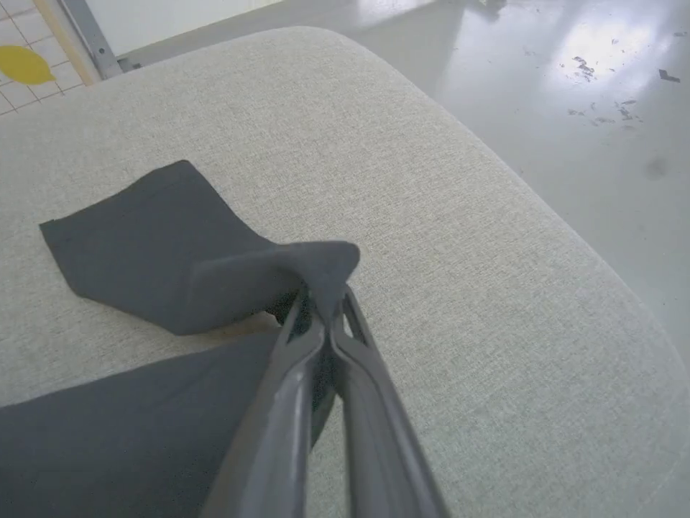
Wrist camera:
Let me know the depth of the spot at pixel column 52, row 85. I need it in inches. 25.1 in
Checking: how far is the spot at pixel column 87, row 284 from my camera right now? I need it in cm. 18.8 cm
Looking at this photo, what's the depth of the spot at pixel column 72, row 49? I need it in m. 0.617 m
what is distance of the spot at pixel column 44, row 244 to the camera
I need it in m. 0.203 m
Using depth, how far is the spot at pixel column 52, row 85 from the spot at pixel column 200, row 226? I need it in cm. 73.1 cm
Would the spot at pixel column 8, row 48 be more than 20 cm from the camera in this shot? Yep
